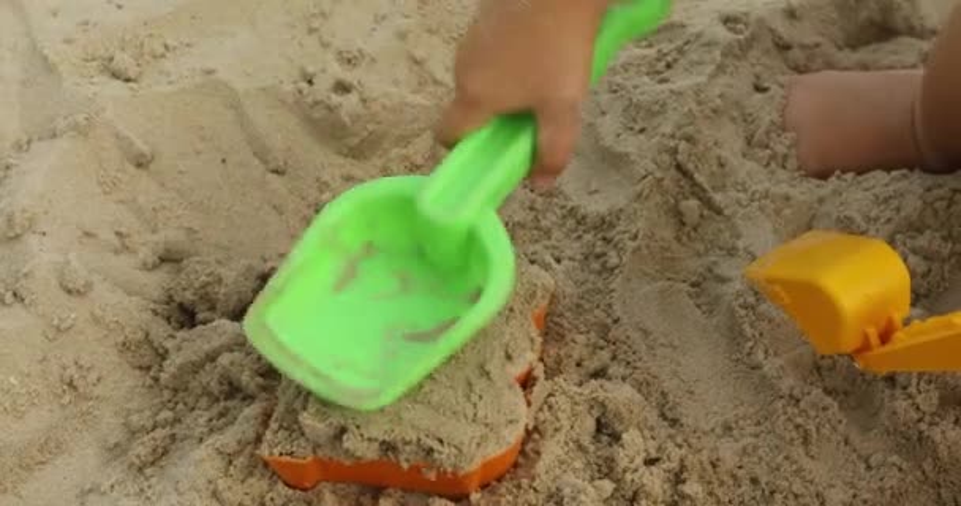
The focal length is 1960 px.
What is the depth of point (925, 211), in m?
0.948
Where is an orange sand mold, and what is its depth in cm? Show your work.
Pixel: (402, 473)
Opposite edges: (288, 486), (522, 438)
Apparent span = √((522 − 288)² + (486 − 438)²) = 239 px
Actual span ≈ 10.4 cm
Distance from the camera = focal length × actual span / apparent span = 1960 × 10.4 / 239 = 85.3 cm
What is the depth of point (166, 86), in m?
1.015
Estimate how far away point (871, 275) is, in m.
0.823
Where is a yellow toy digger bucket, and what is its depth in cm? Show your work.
Pixel: (836, 288)
Opposite edges: (749, 266), (909, 305)
Apparent span = √((909 − 749)² + (305 − 266)²) = 165 px
Actual span ≈ 7.0 cm
Distance from the camera = focal length × actual span / apparent span = 1960 × 7.0 / 165 = 83.2 cm
